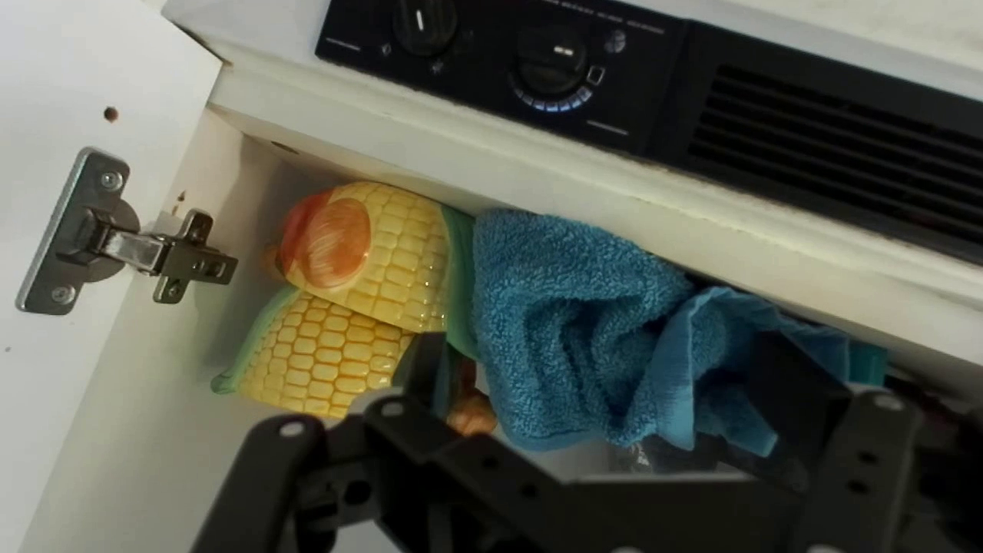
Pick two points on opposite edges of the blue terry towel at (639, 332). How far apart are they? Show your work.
Real size: about 15.9 cm
Opposite edges: (475, 329), (848, 337)
Size in pixels = sqrt((848 - 475)^2 + (337 - 329)^2) = 373 px
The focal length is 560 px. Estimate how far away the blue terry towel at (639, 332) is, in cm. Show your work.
Distance from the camera = focal length * real size / size in pixels = 560 * 15.9 / 373 = 23.9 cm
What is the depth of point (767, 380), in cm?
14.9
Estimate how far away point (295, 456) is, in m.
0.098
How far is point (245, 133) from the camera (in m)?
0.297
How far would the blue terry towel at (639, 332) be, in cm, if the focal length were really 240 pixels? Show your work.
Distance from the camera = focal length * real size / size in pixels = 240 * 15.9 / 373 = 10.2 cm
